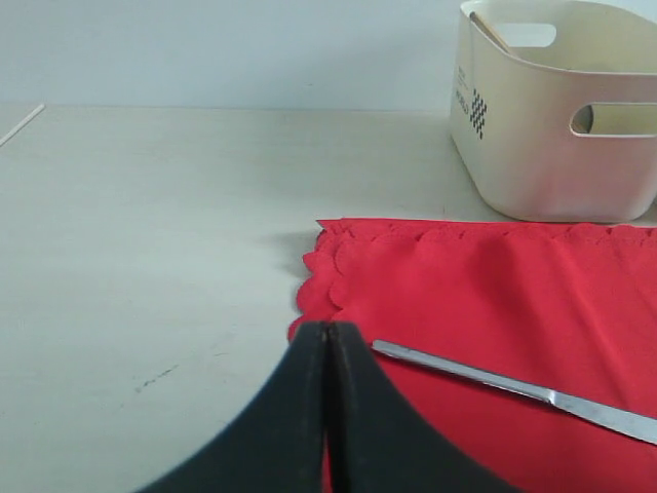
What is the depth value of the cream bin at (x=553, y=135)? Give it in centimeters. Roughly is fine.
38cm
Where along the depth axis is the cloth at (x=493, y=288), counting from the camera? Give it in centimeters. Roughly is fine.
37cm
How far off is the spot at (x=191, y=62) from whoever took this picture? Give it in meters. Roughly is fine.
0.63m
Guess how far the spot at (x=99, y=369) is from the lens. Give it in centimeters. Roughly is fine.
32cm
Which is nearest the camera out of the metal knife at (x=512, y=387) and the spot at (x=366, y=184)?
the metal knife at (x=512, y=387)
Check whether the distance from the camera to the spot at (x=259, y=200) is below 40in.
yes
